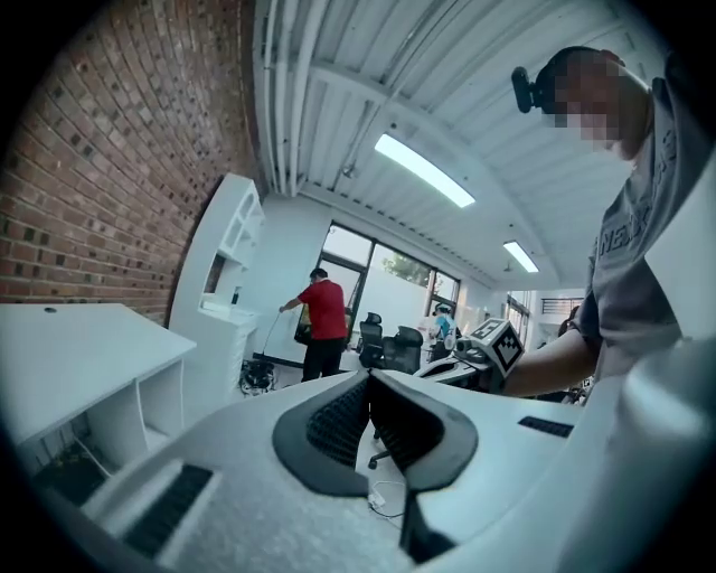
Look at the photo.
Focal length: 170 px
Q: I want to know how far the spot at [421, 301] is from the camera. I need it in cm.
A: about 372.4 cm
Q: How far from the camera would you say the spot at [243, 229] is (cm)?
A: about 140.4 cm
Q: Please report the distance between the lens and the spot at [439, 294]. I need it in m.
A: about 3.892 m
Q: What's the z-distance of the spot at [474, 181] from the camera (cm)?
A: about 164.9 cm
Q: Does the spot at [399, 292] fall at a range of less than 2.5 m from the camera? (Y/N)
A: N
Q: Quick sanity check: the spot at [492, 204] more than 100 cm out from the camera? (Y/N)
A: Y
